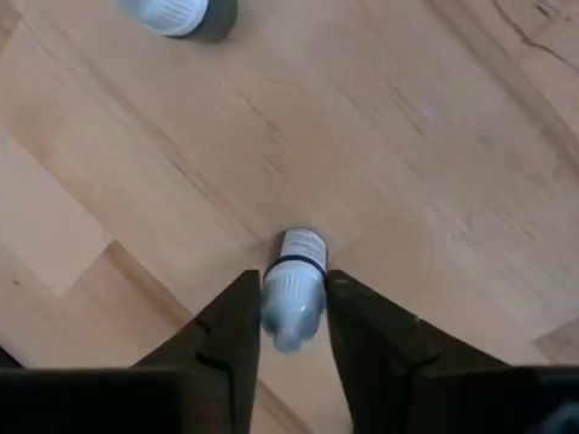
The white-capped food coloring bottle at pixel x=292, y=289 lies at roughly 9.7 cm from the camera.
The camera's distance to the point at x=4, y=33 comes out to 12.1 cm.
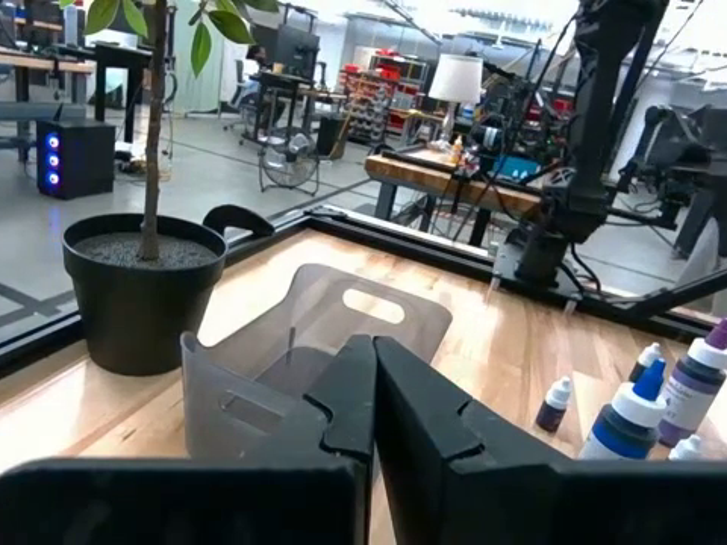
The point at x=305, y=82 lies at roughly 419.7 cm from the camera.
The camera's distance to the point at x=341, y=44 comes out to 464.4 cm.
